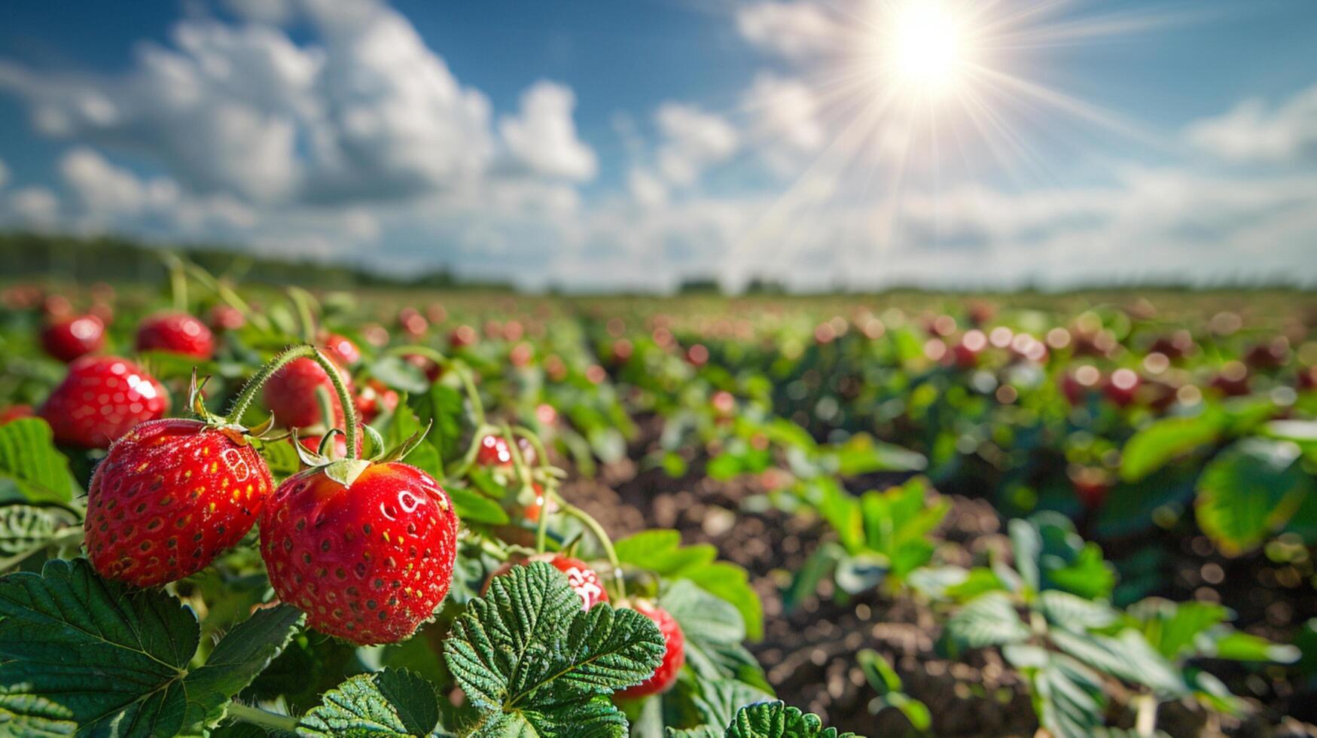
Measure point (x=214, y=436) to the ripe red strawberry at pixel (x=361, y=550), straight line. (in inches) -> Estimated: 1.4in.
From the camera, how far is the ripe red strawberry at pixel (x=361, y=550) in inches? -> The camera is 5.8in from the ripe red strawberry at pixel (x=361, y=550).
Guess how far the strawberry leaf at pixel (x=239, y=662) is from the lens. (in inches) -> Somewhere near 5.7in.
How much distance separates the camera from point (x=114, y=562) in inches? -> Its depth is about 5.8in.
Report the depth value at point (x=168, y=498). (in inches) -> It's about 5.8in away.
